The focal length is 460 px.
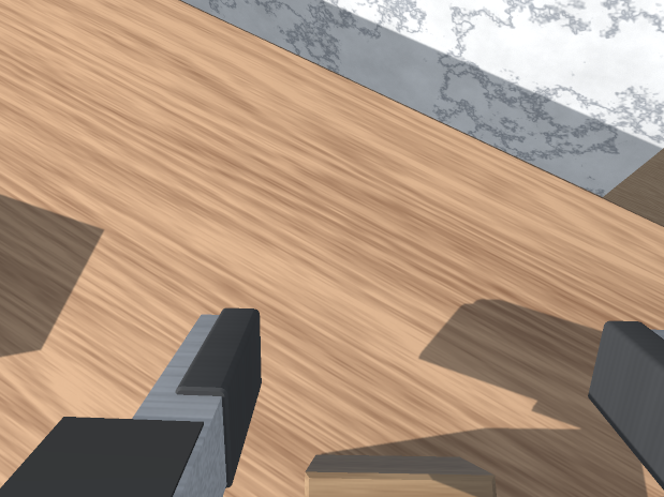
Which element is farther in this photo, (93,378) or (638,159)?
(638,159)

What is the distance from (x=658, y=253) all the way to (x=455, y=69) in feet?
1.608

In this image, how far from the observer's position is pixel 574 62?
50.2 cm

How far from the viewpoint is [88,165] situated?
19.5 centimetres

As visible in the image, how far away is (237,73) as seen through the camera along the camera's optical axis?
8.15 inches

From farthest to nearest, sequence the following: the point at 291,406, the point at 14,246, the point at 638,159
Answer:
the point at 638,159
the point at 14,246
the point at 291,406

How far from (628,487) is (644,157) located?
534 millimetres

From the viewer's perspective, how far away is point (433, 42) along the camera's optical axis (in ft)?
1.913

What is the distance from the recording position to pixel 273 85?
0.204 metres

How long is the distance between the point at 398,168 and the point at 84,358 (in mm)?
140

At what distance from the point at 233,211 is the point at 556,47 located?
464 mm

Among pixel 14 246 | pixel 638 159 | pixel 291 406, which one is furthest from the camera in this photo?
pixel 638 159

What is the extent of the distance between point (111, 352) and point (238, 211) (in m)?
0.070

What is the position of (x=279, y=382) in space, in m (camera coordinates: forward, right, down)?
(0.165, -0.019, 0.048)

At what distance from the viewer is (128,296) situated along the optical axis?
0.580 feet

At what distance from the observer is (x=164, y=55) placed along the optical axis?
0.212 metres

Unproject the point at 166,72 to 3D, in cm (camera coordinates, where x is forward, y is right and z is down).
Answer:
(20.9, -7.4, -7.9)

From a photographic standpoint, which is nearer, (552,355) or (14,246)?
(552,355)

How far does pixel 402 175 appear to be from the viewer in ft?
0.618

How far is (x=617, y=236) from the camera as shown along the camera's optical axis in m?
0.177

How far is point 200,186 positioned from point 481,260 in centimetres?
11.5

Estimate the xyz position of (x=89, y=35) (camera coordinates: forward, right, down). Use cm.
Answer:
(21.7, -11.3, -9.9)
